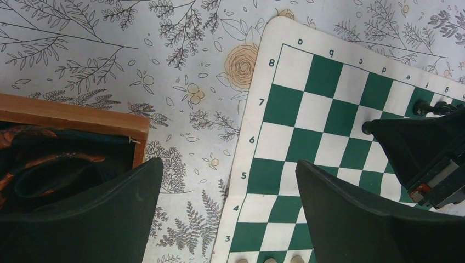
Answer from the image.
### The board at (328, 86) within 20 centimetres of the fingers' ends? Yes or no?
Yes

